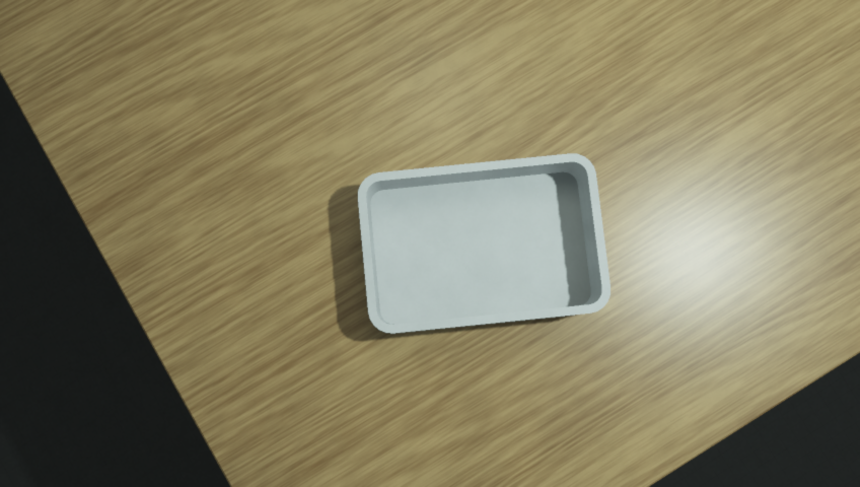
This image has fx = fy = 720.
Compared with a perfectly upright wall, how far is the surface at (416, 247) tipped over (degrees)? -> About 90 deg
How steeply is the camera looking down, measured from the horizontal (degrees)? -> About 84 deg
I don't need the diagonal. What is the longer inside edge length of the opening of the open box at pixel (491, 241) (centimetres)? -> About 22 cm
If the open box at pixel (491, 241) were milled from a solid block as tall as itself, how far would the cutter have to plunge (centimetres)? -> About 5 cm
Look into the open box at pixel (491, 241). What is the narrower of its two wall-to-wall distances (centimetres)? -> About 14 cm
